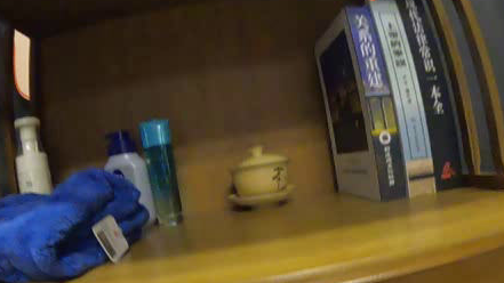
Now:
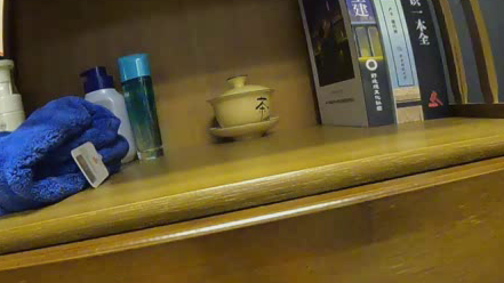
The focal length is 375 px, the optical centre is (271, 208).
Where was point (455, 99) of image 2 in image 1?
[468, 169]
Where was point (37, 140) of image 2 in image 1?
[60, 221]
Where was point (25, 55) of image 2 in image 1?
[51, 109]
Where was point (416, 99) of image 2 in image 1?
[429, 172]
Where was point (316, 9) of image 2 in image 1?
[333, 75]
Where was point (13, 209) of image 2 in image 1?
[38, 279]
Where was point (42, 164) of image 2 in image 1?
[65, 243]
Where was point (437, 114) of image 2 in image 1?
[449, 185]
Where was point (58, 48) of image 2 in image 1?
[83, 103]
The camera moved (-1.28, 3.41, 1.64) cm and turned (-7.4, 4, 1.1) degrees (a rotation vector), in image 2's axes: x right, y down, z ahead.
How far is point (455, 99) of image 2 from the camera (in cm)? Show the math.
In image 1: (468, 169)
Lens distortion: too large to triangulate
Depth by eye ~ 37.7 cm
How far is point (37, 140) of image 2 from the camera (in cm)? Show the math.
In image 1: (60, 221)
Lens distortion: too large to triangulate
Depth by eye ~ 20.8 cm
